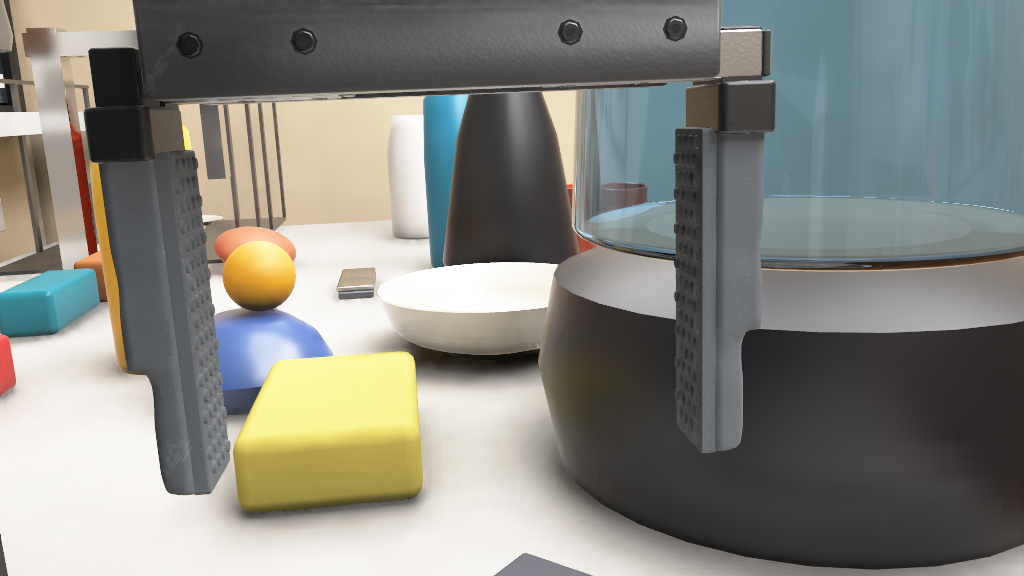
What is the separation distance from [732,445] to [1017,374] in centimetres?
19.7

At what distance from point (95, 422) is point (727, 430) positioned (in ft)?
1.55

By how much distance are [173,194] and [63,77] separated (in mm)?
881

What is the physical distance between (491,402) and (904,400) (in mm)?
284

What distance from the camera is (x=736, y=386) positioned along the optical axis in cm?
19.3

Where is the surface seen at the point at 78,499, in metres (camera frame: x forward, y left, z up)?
(0.432, 0.223, -0.109)

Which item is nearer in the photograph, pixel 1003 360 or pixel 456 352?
pixel 1003 360

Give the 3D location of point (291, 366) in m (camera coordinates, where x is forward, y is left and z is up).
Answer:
(0.510, 0.134, -0.048)

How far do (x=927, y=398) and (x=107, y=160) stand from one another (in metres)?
0.29

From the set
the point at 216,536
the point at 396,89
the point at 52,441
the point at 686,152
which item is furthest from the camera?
the point at 52,441

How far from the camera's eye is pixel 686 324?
7.88 inches

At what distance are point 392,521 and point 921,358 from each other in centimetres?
24.1

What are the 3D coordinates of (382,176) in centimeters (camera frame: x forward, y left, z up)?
(164.7, 25.4, 21.9)

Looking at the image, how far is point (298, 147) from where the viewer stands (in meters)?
1.61

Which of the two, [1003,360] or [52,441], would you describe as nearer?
[1003,360]

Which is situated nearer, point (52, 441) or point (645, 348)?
point (645, 348)

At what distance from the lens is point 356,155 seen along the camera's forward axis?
5.353 ft

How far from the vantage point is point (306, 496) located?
0.41 m

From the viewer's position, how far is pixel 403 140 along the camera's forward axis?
1221 mm

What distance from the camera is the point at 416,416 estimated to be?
43.0 centimetres

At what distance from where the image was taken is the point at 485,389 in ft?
1.89

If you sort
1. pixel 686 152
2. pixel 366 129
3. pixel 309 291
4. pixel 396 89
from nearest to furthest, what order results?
1. pixel 396 89
2. pixel 686 152
3. pixel 309 291
4. pixel 366 129

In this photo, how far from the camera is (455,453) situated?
47.2cm
